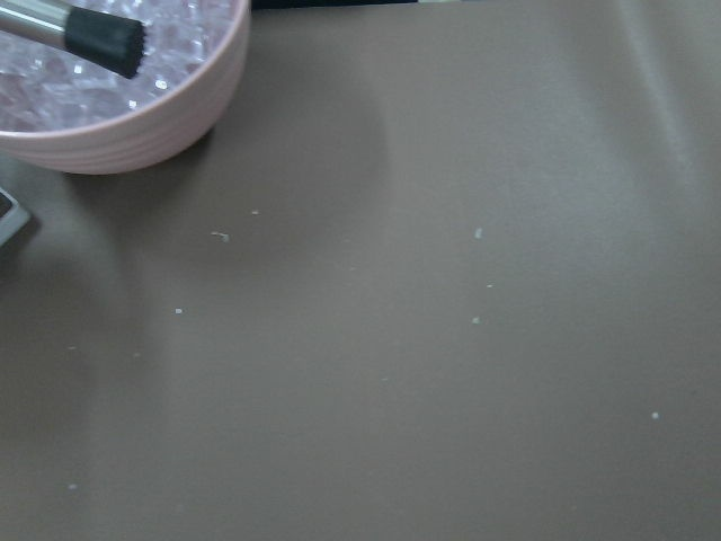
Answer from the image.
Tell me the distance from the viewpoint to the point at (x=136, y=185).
The point at (x=136, y=185) sits about 34.9 cm away.
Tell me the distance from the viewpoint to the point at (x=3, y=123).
The point at (x=3, y=123) sits about 30.2 cm away.
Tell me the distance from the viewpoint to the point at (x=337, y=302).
The point at (x=337, y=302) sits about 32.4 cm away.
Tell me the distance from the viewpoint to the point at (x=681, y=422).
The point at (x=681, y=422) sits about 30.4 cm away.
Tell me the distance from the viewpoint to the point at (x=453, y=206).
The point at (x=453, y=206) sits about 34.9 cm away.
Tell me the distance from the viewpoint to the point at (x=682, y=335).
The point at (x=682, y=335) sits about 32.3 cm away.
